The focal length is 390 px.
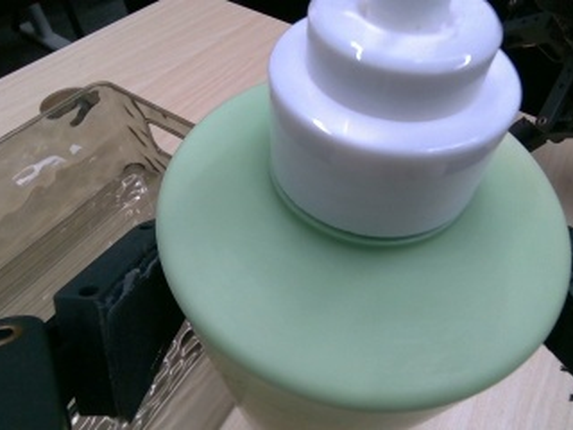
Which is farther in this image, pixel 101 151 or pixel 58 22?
pixel 58 22

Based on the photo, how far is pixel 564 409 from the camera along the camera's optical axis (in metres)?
0.214

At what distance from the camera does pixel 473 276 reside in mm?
60

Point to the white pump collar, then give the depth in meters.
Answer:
[393,135], 0.048 meters

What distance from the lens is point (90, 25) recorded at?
1.593m

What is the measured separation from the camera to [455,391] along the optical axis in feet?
0.174

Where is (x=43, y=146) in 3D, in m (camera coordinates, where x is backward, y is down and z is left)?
(-0.258, -0.044, 0.153)

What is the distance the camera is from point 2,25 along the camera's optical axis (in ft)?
5.344

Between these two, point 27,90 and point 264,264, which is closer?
point 264,264

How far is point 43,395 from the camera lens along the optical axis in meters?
0.053

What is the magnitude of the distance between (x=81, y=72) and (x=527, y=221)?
44.8 cm

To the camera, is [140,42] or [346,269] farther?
[140,42]

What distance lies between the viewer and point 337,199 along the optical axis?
0.186ft

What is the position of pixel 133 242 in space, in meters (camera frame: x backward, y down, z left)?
(-0.081, 0.006, 0.031)

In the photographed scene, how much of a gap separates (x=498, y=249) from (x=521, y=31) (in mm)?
267

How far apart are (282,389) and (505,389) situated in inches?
8.86

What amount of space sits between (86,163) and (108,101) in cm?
4.9

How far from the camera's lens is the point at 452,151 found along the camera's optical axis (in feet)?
0.157
